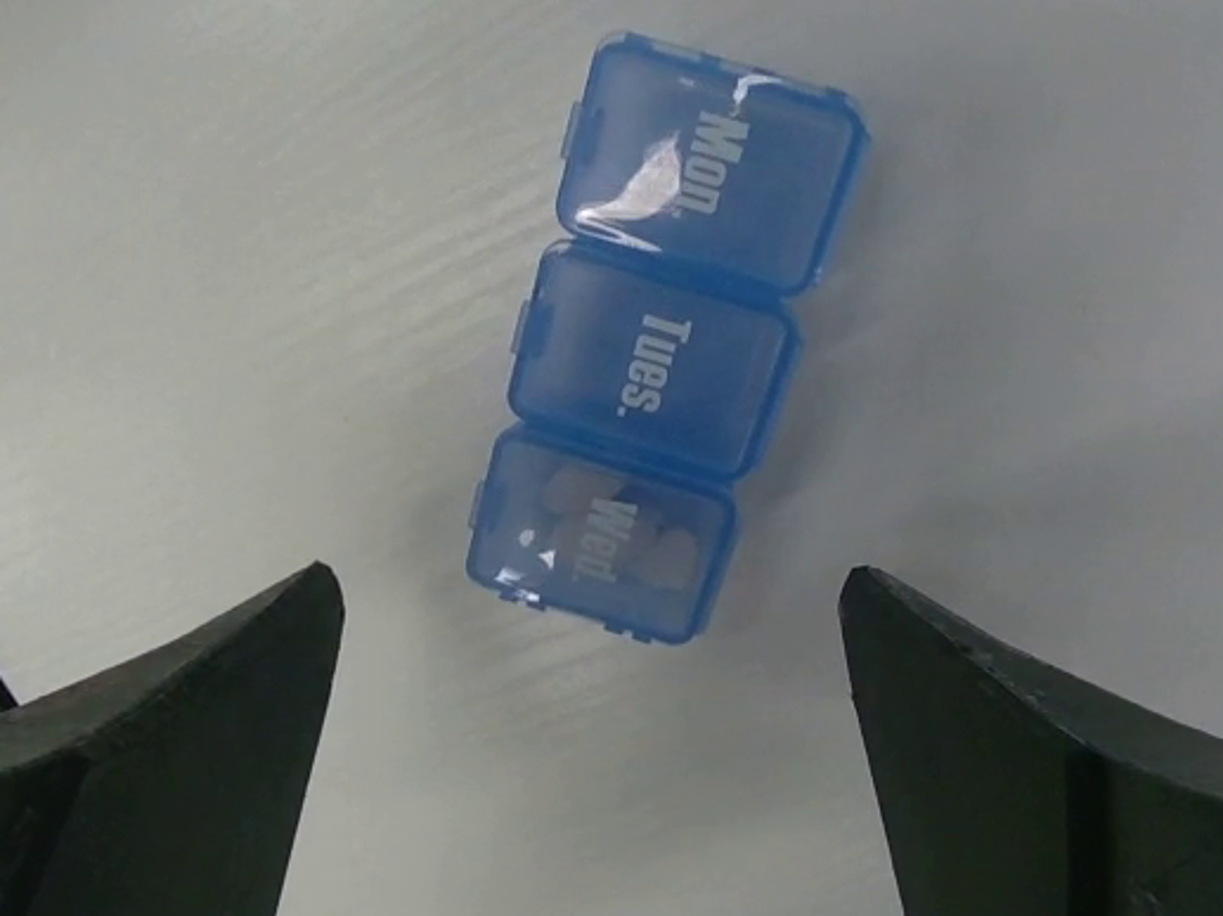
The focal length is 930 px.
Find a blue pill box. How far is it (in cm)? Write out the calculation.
Position in the image: (713, 164)
Opposite edges: (571, 127), (842, 203)
Span in pixels = sqrt((842 - 571)^2 + (203 - 127)^2) = 281 px
Actual span: about 3.9 cm
Distance from the camera = focal length * actual span / span in pixels = 930 * 3.9 / 281 = 12.9 cm
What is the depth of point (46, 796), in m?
0.071
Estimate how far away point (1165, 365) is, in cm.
14.9
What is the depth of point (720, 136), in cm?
12.5
